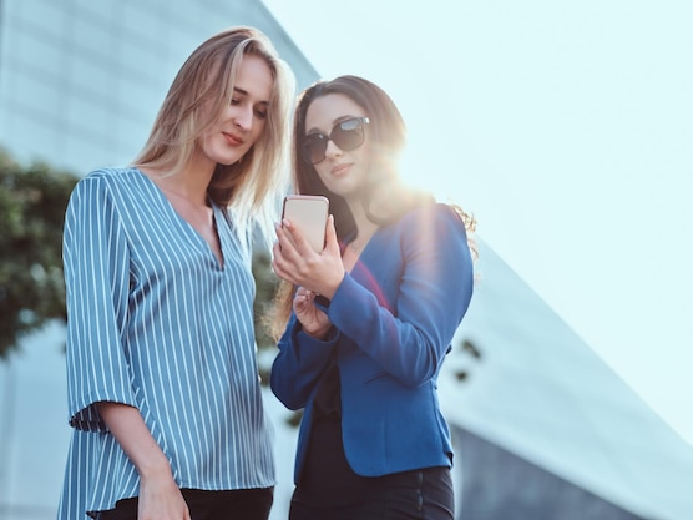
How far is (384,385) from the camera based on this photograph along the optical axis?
2245 millimetres

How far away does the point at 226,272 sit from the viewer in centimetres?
249

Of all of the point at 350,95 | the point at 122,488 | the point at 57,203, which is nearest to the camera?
the point at 122,488

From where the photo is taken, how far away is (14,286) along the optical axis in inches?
442

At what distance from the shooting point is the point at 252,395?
2454 millimetres

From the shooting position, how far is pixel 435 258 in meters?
2.30

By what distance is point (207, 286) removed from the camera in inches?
94.6

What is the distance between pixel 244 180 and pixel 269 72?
12.9 inches

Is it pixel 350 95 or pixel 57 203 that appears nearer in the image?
pixel 350 95

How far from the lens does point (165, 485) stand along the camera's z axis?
6.74ft

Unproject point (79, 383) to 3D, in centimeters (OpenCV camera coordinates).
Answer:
(-59, 27, 214)

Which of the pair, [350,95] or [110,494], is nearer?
[110,494]

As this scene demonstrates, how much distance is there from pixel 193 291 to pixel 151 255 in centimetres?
14

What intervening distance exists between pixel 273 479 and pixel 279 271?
653 mm

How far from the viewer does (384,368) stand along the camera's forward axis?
7.19ft

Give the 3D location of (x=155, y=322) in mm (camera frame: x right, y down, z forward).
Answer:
(-451, 147, 2280)

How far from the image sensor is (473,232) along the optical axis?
2.62 metres

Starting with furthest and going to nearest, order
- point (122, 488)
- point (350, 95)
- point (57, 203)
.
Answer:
point (57, 203) > point (350, 95) > point (122, 488)

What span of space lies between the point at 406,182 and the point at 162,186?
0.65 meters

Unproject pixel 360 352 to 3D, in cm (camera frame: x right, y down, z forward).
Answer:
(3, 22, 232)

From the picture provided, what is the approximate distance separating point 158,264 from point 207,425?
1.31 ft

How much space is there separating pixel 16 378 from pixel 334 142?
14.1 metres

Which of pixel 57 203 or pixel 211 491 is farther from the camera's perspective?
pixel 57 203
